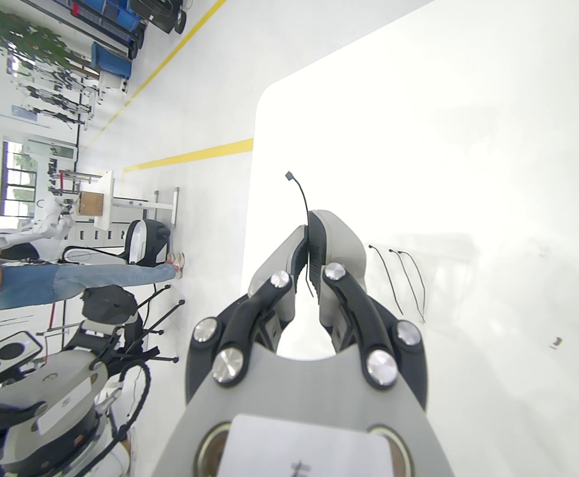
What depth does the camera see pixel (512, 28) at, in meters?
approximately 0.205 meters
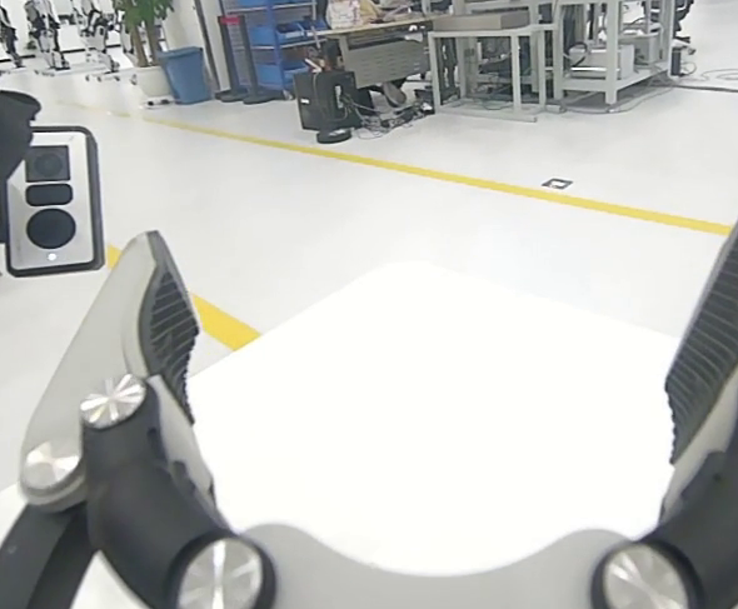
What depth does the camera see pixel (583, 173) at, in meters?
approximately 2.626 meters
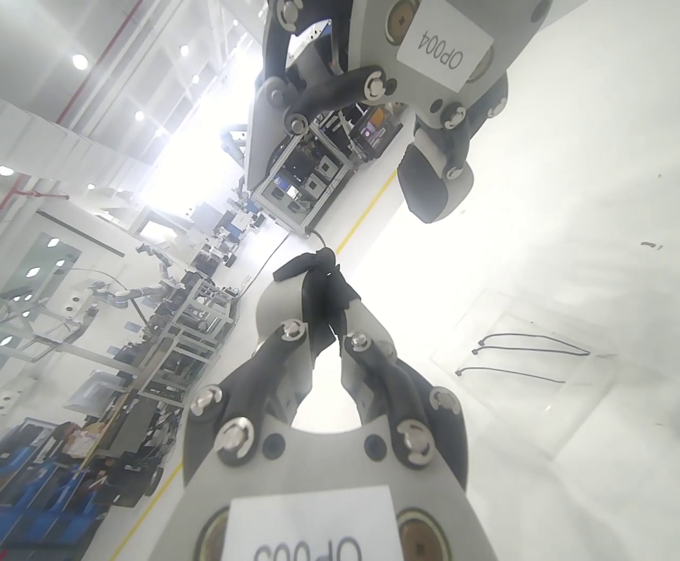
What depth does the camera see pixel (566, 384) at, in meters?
approximately 0.188 meters
